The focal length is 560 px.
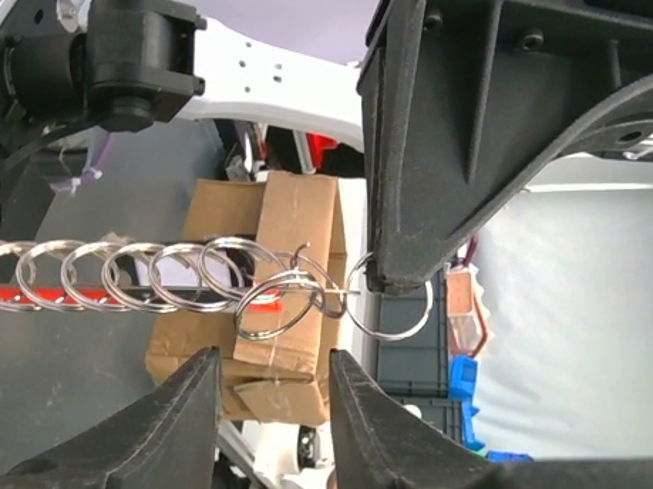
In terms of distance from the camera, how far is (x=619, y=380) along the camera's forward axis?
2404mm

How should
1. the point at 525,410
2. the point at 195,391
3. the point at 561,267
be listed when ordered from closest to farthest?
the point at 195,391
the point at 525,410
the point at 561,267

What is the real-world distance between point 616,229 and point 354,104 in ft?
8.70

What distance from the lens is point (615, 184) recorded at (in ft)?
9.37

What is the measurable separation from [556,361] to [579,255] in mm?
551

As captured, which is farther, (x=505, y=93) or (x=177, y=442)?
(x=505, y=93)

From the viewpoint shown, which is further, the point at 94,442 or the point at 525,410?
the point at 525,410

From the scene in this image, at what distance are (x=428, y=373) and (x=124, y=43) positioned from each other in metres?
2.01

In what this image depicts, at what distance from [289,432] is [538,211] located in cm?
223.4

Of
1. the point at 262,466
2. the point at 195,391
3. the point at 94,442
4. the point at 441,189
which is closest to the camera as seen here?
the point at 94,442

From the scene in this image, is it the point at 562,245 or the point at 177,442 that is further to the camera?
the point at 562,245

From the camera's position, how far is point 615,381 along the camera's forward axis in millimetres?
2404

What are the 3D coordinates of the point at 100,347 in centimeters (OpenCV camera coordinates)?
(-22.6, 10.2, 53.7)

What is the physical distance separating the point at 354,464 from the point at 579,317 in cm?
274.2

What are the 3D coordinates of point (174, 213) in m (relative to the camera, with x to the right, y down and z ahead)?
(-0.195, -0.039, 0.710)

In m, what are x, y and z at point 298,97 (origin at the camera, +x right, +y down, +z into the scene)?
(-0.023, -0.114, 0.441)

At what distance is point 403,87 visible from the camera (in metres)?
0.15

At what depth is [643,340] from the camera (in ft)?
8.09

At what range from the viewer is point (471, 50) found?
15.9 centimetres

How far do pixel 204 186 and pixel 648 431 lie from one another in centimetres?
230.3

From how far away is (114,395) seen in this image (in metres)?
0.56

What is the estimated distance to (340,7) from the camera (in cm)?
69.5

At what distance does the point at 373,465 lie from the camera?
7.0cm
